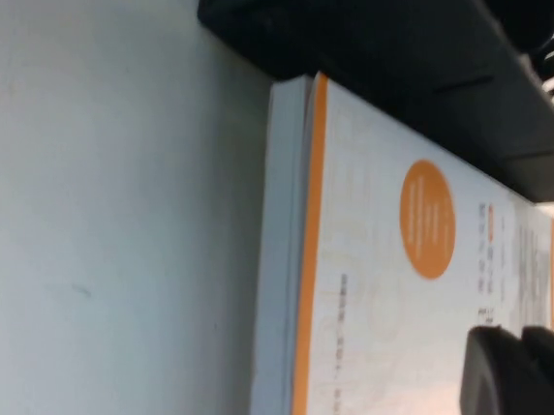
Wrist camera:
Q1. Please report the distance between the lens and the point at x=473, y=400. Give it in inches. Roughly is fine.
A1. 4 inches

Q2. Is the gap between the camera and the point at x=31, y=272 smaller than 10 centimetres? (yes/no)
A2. no

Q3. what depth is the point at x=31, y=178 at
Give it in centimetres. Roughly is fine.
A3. 19 centimetres

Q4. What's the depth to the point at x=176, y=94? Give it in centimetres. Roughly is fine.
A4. 24 centimetres

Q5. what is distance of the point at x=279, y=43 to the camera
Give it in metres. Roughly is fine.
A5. 0.25 metres

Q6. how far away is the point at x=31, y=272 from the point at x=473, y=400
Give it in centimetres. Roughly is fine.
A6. 14 centimetres

